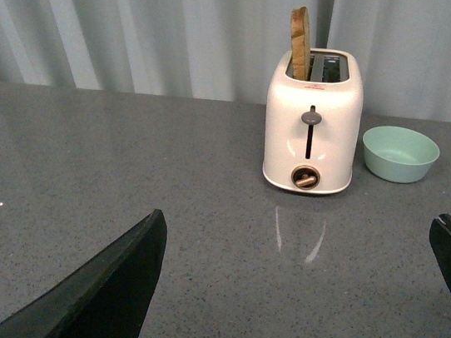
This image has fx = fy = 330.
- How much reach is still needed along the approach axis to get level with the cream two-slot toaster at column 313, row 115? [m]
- Roughly 0.283 m.
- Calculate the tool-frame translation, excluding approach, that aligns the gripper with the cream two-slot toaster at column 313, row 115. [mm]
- Move the gripper 47 mm right and 87 mm down.
